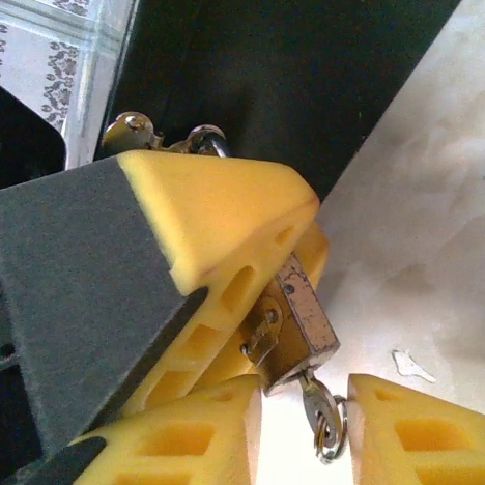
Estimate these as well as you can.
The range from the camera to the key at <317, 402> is ten centimetres.
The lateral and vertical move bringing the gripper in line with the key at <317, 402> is zero centimetres right and one centimetre down.
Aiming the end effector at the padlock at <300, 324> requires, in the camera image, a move up.
